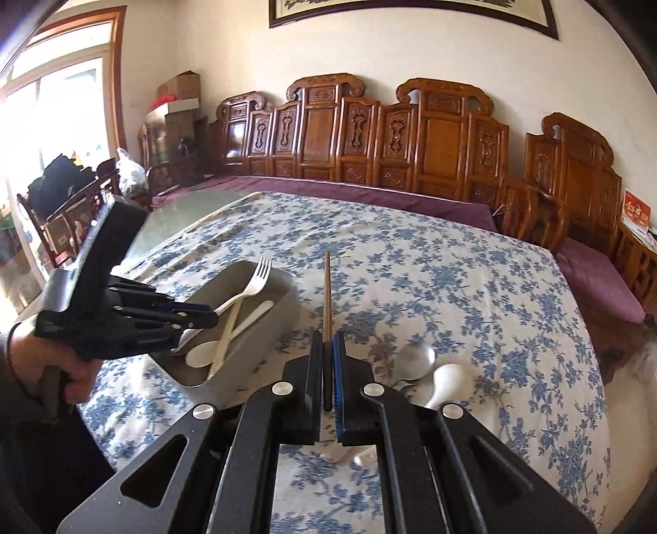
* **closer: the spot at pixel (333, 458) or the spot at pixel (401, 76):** The spot at pixel (333, 458)
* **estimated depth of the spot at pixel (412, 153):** 114.6 centimeters
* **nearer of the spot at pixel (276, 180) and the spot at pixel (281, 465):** The spot at pixel (281, 465)
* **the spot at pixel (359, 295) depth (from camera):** 39.0 centimeters
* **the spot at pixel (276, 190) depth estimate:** 127.7 centimeters
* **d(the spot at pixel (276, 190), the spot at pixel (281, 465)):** 128.5 centimeters
